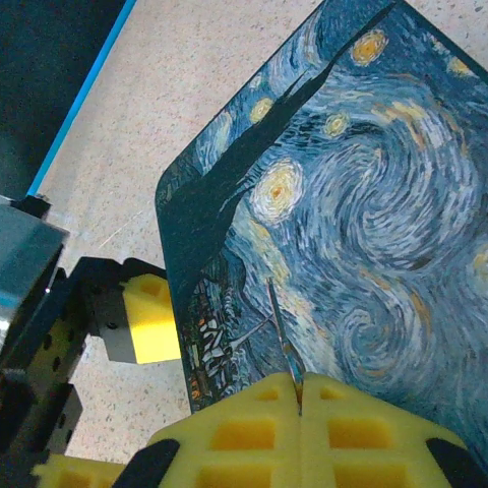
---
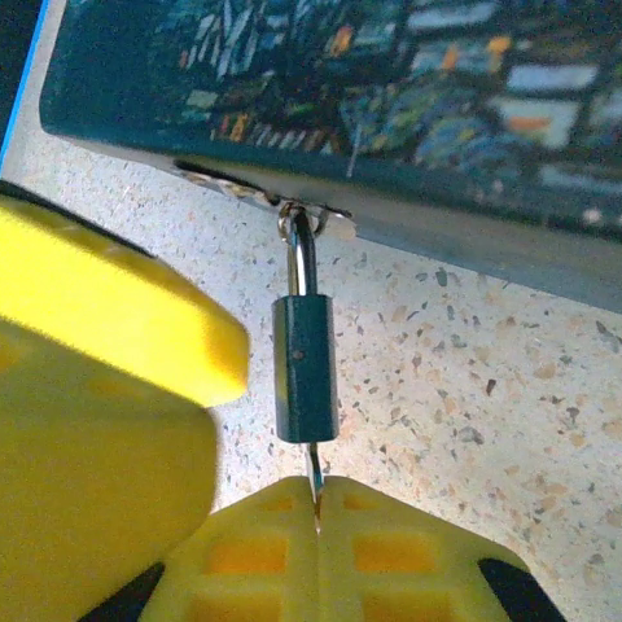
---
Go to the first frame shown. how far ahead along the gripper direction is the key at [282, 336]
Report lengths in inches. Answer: roughly 1.0 in
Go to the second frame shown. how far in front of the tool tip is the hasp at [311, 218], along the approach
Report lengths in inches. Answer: roughly 0.7 in
